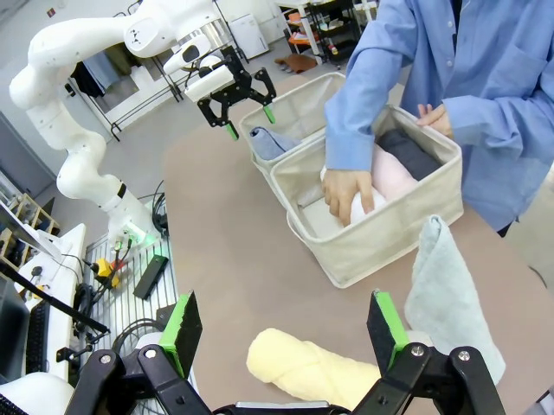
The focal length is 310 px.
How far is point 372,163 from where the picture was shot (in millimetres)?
546

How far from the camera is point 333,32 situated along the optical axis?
105.35 inches

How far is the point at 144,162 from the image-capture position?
3.178 metres

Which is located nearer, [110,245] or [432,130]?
[432,130]

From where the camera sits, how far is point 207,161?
0.933m

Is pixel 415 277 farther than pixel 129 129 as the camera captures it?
No

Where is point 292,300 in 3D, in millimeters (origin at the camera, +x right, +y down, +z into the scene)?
(25, 153, 541)

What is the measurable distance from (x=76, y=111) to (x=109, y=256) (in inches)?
151.62

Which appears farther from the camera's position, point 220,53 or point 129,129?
point 129,129

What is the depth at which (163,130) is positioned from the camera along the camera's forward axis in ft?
11.662

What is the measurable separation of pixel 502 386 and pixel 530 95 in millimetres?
477

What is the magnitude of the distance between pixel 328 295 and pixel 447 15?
544 millimetres

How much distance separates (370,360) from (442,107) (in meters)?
0.421

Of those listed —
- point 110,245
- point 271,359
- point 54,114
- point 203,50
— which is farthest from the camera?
point 110,245

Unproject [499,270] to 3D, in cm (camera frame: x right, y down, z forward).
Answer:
(36.6, 9.2, 42.2)

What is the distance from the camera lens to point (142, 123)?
13.306 feet

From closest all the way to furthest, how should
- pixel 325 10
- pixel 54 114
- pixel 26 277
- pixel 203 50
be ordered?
pixel 203 50, pixel 54 114, pixel 26 277, pixel 325 10

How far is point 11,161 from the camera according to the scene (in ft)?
10.929

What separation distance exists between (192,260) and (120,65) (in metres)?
4.006

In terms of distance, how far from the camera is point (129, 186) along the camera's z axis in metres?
2.985

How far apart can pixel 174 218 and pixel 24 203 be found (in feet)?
10.413

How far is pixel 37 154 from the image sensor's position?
3.492 metres

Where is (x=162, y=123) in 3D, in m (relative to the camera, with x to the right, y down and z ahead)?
(-1.479, -1.169, 3.715)
